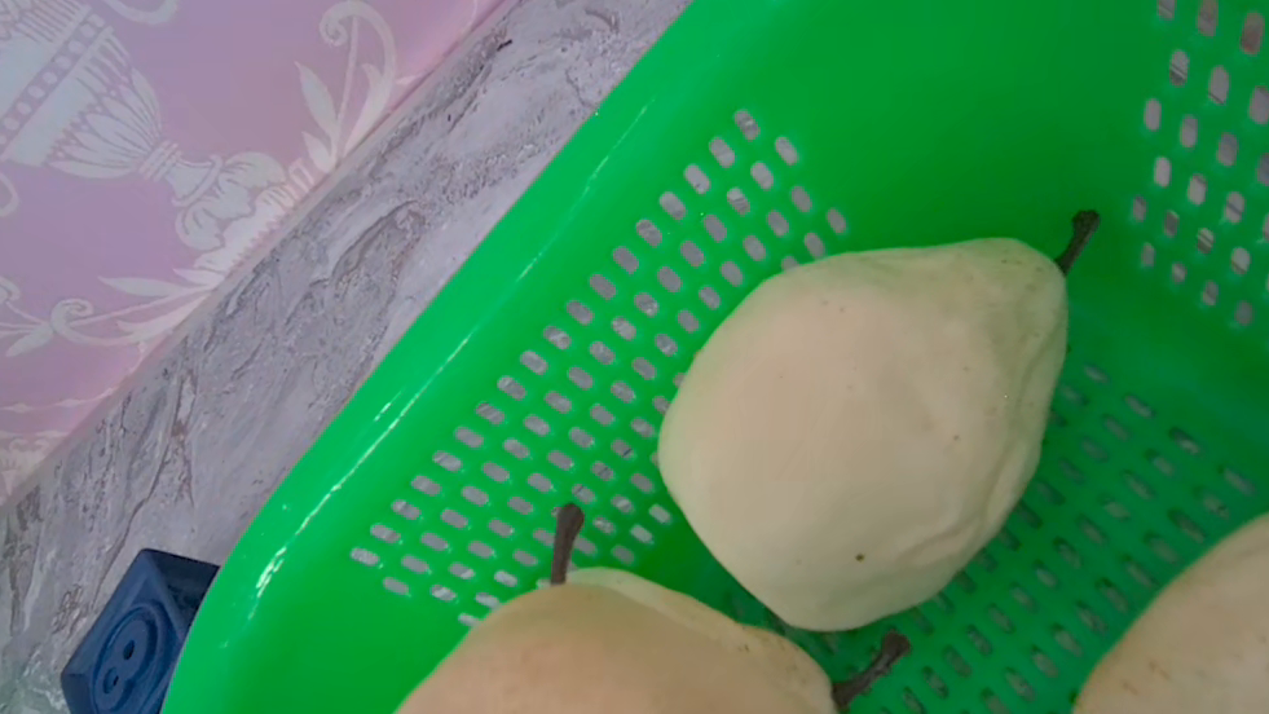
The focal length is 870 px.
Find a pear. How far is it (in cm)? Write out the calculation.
Position in the image: (866, 393)
Endpoints: (662, 471), (1047, 407)
Size in pixels = sqrt((1047 - 662)^2 + (471 - 407)^2) = 390 px
Real size: about 7.4 cm
Distance from the camera = focal length * real size / size in pixels = 870 * 7.4 / 390 = 16.5 cm
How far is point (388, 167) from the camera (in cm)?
39.5
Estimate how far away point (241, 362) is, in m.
0.407
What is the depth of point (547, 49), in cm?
36.1
